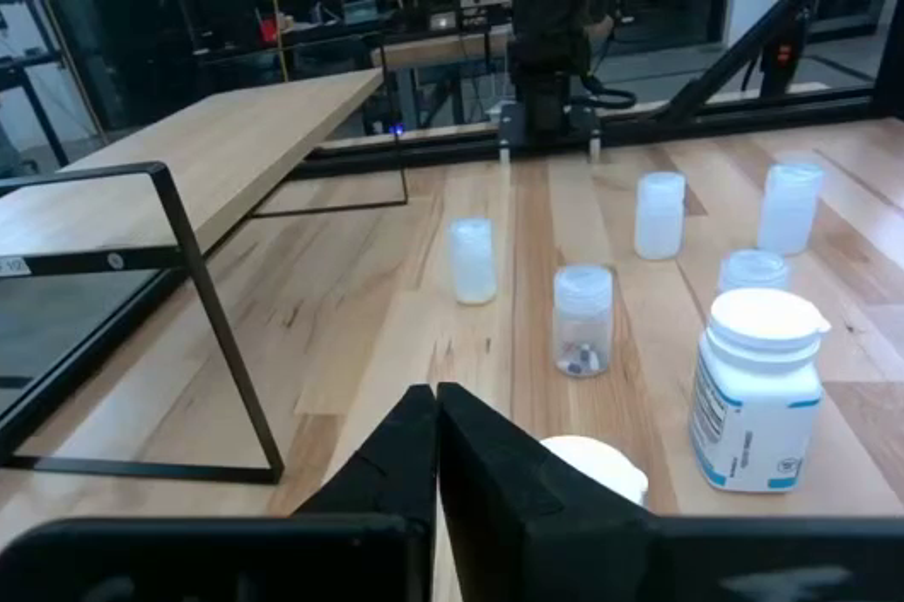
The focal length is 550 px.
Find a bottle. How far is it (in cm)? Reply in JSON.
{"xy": [756, 377], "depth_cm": 22.4}
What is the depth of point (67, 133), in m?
3.67
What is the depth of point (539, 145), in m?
0.69
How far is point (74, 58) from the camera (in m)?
3.60
